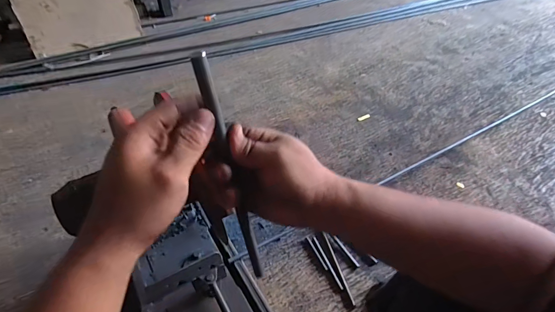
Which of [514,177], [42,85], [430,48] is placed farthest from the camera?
[430,48]

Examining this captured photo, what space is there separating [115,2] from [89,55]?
32.6 centimetres

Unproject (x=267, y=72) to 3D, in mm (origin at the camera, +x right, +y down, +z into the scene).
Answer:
(-45, -411, 1609)

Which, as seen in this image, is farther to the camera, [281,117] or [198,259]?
[281,117]

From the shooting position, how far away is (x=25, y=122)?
1363 millimetres

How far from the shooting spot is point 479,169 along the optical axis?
43.44 inches

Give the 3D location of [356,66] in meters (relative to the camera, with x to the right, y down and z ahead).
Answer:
(0.397, -0.449, 1.617)

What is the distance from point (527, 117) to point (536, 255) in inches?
52.87

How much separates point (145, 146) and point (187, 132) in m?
0.03

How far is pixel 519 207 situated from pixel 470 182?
5.95 inches

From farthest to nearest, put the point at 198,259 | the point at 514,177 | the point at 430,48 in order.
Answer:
the point at 430,48, the point at 514,177, the point at 198,259

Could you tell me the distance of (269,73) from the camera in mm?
1605

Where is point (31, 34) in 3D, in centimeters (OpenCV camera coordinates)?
(-121.6, -60.3, 166.0)

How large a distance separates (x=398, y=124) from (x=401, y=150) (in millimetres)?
159

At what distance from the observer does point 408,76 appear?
1.53m

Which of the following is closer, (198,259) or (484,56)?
(198,259)

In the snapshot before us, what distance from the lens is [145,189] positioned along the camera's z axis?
0.722 feet

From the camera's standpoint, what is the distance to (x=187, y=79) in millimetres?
1614

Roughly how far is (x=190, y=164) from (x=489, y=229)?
0.26 metres

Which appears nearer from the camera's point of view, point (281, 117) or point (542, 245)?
point (542, 245)

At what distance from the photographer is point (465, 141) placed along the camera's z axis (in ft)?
4.02

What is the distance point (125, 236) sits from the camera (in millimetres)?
219

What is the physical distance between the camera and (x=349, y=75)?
1554 millimetres
